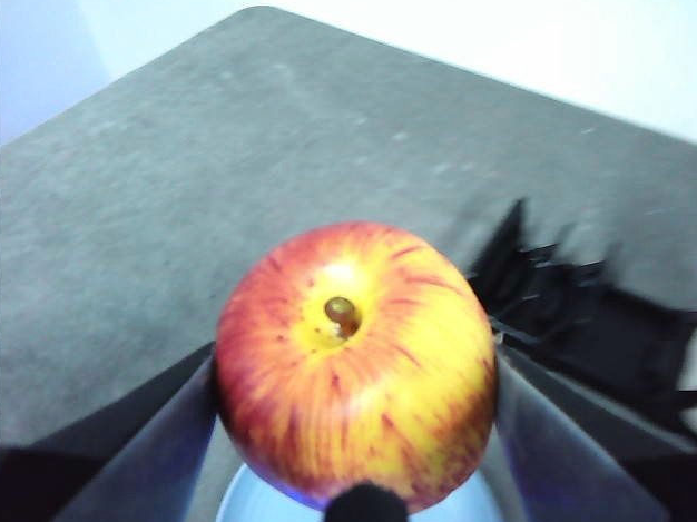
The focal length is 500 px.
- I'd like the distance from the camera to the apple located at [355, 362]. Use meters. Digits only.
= 0.104
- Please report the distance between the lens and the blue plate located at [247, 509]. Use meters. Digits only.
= 0.390
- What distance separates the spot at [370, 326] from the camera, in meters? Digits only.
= 0.110
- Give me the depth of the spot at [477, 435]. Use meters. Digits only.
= 0.107
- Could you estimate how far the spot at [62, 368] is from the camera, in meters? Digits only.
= 0.470
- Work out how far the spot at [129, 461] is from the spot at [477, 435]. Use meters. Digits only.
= 0.068
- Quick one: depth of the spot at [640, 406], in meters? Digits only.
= 0.422
